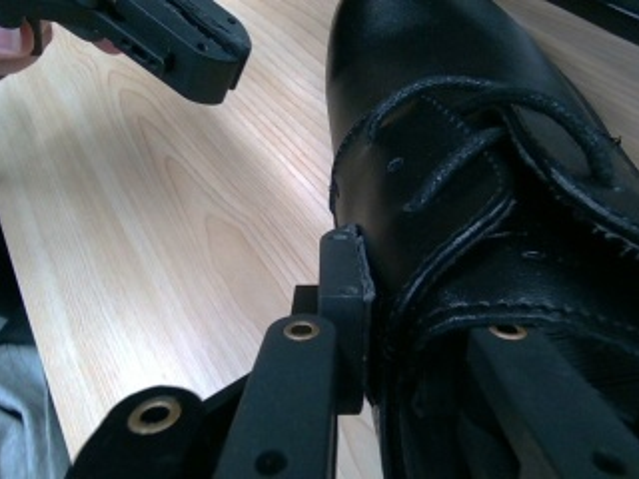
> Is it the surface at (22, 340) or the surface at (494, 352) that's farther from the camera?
surface at (22, 340)
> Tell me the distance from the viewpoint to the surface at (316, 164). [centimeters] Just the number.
23.0
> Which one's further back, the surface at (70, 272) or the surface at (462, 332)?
surface at (70, 272)
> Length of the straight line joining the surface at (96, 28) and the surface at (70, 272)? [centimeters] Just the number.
17.6
